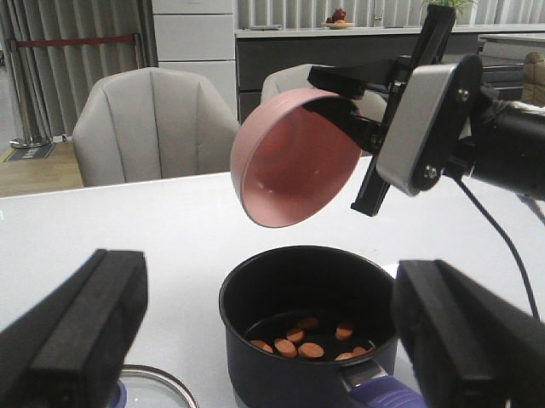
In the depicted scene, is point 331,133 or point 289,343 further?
point 289,343

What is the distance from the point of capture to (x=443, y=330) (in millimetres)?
81

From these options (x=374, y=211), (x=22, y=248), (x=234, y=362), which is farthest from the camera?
(x=22, y=248)

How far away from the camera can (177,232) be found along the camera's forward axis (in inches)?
26.36

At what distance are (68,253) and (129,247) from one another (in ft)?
0.280

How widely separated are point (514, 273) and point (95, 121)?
1.082m

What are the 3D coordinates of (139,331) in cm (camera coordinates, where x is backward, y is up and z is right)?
(-46.1, -16.1, -14.7)

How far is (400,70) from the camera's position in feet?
1.014

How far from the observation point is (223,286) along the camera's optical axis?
0.393 metres

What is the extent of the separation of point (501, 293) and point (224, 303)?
35.8 centimetres

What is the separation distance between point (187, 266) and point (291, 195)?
0.243 meters

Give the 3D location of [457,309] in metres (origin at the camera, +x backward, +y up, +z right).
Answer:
(-0.085, -0.025, 0.037)

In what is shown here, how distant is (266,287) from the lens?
0.455 metres

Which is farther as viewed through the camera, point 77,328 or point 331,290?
point 331,290

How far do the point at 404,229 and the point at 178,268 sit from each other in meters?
0.360

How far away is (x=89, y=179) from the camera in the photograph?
119.6 cm

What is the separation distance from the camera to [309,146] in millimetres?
403

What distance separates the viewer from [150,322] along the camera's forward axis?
47.4cm

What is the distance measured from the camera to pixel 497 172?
276mm

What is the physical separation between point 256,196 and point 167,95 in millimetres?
1030

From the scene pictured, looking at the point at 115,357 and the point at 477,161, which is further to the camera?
the point at 477,161

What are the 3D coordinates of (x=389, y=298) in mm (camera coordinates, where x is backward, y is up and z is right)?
(-394, -107, 109)

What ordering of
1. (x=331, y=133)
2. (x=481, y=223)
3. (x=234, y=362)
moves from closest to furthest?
1. (x=234, y=362)
2. (x=331, y=133)
3. (x=481, y=223)
